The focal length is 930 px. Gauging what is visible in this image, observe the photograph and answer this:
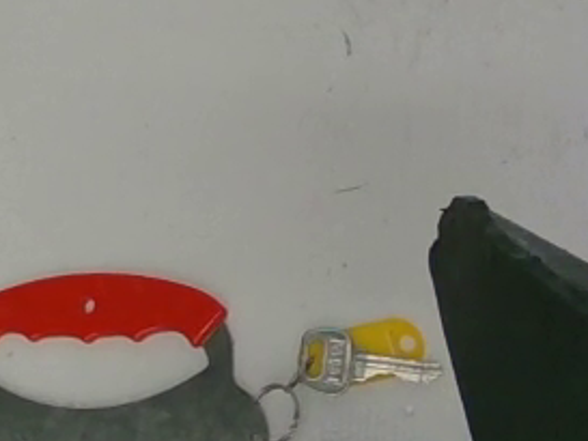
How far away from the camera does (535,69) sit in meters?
0.412

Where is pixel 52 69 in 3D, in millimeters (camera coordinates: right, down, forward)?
(-120, -74, 446)

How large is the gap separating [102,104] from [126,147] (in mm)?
27

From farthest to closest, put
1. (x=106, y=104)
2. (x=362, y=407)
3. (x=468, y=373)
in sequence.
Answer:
(x=106, y=104), (x=362, y=407), (x=468, y=373)

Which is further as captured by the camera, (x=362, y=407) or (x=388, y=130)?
(x=388, y=130)

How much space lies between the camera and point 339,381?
38.5 centimetres

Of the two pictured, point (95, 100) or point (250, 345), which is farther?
point (95, 100)

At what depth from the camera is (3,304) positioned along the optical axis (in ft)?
1.355

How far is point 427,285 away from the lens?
1.286 ft

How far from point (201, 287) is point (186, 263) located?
13 millimetres

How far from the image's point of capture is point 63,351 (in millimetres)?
403

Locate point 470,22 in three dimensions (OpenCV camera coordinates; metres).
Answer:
(0.078, -0.089, 0.423)

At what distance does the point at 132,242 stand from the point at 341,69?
0.401 ft

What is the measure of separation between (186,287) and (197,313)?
1.2 cm

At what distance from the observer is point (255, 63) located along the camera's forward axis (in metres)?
0.432

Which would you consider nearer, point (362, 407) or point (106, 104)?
point (362, 407)

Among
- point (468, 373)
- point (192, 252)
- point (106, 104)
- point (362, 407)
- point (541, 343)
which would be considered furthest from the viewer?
point (106, 104)

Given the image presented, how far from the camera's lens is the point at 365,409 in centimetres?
38.1

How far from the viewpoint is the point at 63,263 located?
41.5cm

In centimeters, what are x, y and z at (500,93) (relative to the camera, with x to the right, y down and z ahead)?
(8.8, -5.6, 41.1)

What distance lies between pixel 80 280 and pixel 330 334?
0.369ft

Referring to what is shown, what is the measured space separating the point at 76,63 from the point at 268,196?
4.74 inches

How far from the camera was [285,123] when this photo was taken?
1.380ft
